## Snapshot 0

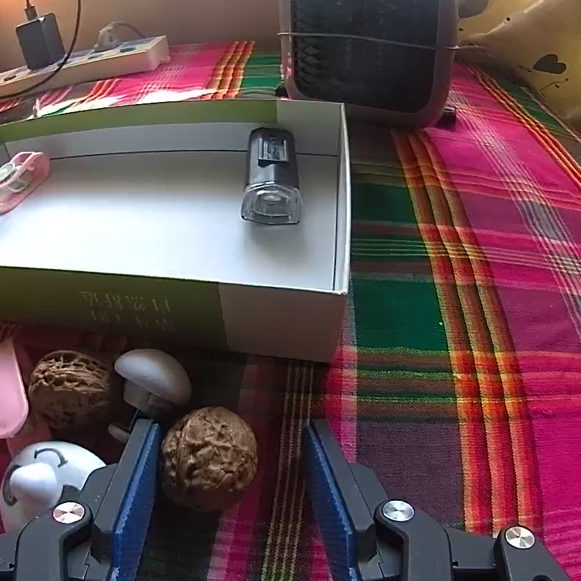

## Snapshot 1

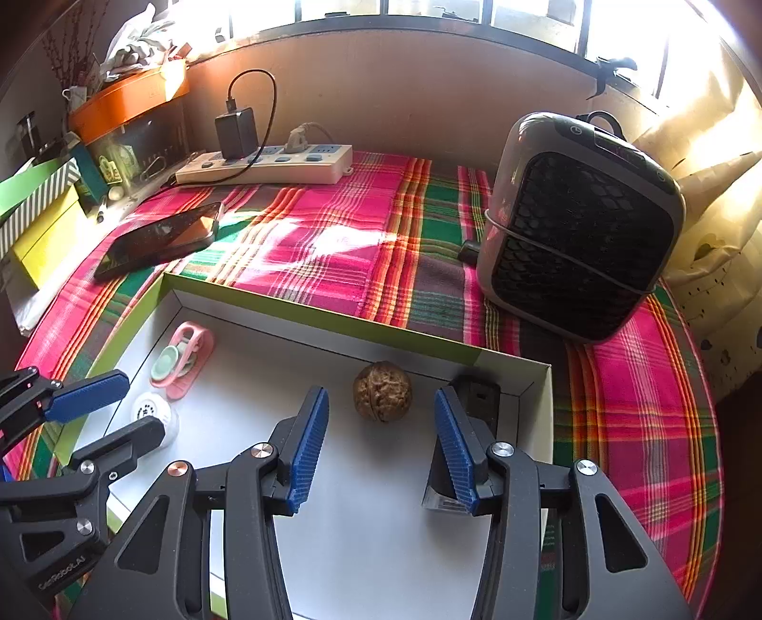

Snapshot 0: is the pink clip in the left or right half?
Left.
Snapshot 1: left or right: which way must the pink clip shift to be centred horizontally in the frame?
Right.
